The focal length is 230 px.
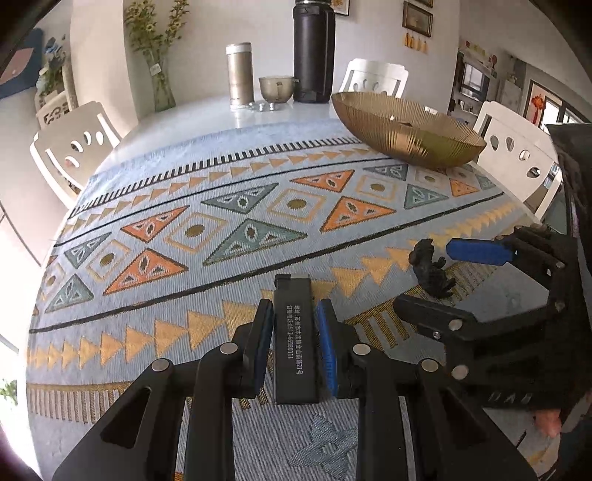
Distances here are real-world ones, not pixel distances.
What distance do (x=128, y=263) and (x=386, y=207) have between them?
25.1 centimetres

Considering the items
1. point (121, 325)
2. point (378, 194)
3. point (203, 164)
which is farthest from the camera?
point (203, 164)

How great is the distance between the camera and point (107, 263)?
0.161 metres

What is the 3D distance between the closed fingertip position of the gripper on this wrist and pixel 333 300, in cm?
3.0

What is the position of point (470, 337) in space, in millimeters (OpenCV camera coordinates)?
(76, 39, 70)

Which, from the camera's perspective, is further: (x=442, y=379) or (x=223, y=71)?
(x=223, y=71)

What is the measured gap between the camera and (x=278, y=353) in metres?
0.102

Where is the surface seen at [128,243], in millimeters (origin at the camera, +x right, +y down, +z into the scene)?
(-160, -3, 180)

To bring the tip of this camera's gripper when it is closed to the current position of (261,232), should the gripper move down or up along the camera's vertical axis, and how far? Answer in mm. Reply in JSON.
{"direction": "up", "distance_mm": 47}

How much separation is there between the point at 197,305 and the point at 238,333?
6.7 cm

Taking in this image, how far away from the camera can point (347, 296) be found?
14.7 centimetres

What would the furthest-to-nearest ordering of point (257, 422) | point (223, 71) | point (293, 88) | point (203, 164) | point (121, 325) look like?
point (223, 71) → point (293, 88) → point (203, 164) → point (121, 325) → point (257, 422)

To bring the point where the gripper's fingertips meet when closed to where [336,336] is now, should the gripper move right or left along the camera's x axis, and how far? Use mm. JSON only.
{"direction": "right", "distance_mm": 18}

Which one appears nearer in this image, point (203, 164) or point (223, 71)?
point (203, 164)

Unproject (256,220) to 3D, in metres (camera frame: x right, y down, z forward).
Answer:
(-0.033, -0.024, 0.199)

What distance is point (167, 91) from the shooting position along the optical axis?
643mm

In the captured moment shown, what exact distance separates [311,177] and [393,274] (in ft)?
0.478

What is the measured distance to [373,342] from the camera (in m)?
0.123

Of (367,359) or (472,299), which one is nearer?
(367,359)

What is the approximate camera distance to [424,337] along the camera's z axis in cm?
12.2

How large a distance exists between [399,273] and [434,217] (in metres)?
0.099

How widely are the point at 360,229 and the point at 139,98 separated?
90.8 cm

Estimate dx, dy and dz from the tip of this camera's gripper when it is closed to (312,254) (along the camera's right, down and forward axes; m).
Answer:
(0.015, -0.029, 0.042)

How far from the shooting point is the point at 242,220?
0.199 m

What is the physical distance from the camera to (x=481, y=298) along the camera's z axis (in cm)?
13.7

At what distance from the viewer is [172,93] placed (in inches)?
26.46
